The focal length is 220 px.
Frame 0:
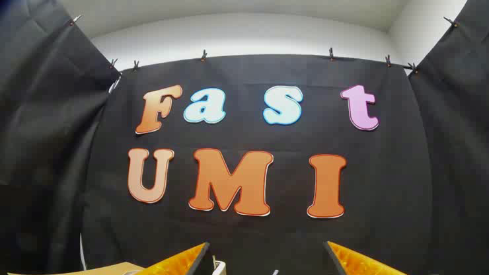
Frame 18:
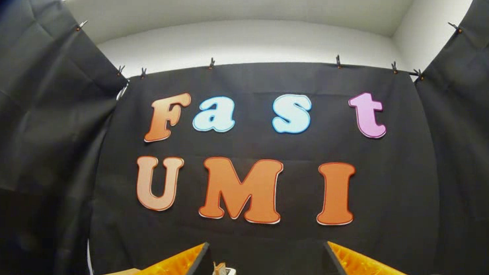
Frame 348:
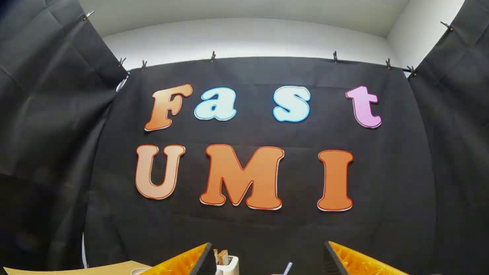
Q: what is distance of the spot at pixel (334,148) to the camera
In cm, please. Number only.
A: 91.1
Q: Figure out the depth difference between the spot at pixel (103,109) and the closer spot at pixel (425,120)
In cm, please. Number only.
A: 52.2
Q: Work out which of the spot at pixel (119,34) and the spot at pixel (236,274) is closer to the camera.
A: spot at pixel (236,274)
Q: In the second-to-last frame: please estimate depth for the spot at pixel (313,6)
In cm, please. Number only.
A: 215.2
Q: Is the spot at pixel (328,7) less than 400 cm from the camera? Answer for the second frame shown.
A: yes
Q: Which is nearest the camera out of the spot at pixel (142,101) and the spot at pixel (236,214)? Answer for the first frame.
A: spot at pixel (236,214)
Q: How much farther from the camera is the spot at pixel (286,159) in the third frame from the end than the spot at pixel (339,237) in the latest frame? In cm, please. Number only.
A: 19.8
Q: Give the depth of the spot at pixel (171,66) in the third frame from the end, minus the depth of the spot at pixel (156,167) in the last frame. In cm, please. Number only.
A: 46.1
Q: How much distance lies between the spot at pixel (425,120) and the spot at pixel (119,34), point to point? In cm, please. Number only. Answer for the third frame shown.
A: 471.2
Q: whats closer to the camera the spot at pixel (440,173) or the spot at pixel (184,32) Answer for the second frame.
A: spot at pixel (440,173)
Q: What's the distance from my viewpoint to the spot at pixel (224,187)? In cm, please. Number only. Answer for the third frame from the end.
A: 89.6
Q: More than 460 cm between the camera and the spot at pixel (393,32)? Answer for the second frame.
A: no
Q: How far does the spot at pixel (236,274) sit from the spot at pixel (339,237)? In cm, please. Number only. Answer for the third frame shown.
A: 43.5
